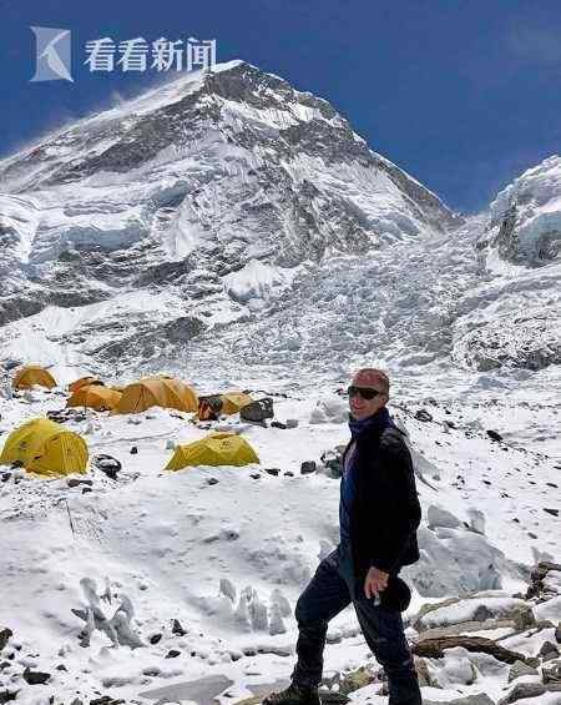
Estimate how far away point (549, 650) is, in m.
6.383
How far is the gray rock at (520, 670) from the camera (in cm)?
599.2
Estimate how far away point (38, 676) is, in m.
7.953
